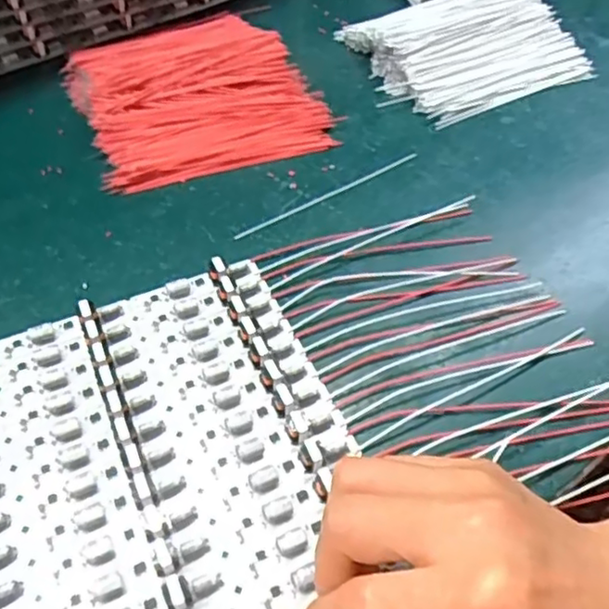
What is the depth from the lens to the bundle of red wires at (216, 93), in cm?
46.2
